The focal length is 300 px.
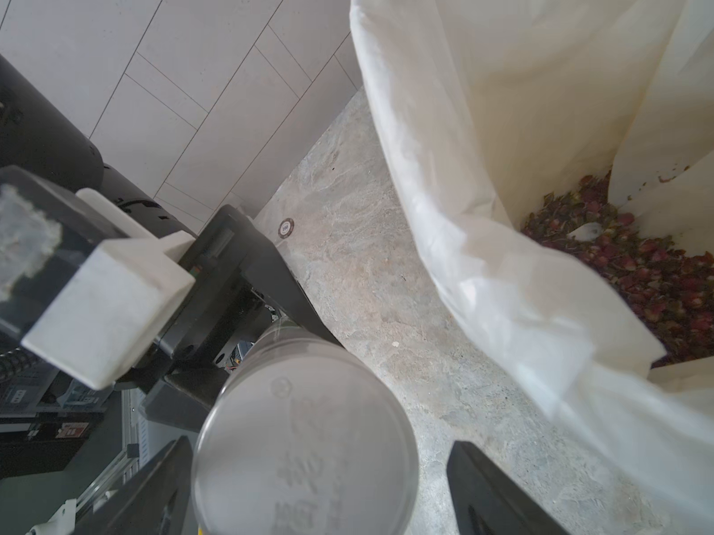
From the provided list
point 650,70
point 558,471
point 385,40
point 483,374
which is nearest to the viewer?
point 385,40

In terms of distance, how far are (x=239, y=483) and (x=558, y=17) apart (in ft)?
0.921

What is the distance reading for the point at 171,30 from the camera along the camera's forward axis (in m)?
0.476

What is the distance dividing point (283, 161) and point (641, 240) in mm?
624

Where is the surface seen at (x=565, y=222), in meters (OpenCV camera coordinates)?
(0.200, -0.039, 0.325)

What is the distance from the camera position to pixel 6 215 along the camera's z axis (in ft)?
0.194

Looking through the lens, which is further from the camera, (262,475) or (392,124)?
(392,124)

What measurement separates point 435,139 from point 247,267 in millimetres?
101

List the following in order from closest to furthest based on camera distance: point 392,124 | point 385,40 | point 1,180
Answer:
point 1,180, point 392,124, point 385,40

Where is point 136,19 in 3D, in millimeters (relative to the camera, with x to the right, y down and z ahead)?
(-348, -364, 449)

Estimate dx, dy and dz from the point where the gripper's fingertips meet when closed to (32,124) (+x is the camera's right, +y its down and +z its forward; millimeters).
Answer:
(-131, -115, 26)

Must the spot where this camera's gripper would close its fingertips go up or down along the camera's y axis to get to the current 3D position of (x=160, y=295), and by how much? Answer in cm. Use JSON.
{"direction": "up", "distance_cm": 4.9}

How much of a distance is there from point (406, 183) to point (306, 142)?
67.0 cm

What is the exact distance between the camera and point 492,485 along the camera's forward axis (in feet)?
0.254

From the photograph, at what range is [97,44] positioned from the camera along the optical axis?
17.55 inches

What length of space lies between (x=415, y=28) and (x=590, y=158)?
0.247 m

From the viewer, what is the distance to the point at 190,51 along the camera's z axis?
50.5cm

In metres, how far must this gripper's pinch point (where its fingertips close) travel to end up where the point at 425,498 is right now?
0.308

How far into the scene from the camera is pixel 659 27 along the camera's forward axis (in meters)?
0.216

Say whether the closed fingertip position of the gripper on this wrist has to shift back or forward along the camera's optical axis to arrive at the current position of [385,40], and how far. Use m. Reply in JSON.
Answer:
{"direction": "forward", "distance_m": 0.028}

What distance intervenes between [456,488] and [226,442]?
7.1 cm

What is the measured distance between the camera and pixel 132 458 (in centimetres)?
61.1

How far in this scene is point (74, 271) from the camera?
2.53 inches

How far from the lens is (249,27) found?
51.9cm

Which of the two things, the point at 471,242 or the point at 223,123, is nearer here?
the point at 471,242

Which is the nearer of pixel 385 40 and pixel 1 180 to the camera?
pixel 1 180

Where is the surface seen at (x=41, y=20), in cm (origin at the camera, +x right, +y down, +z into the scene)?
(-46.4, -34.0, 40.2)
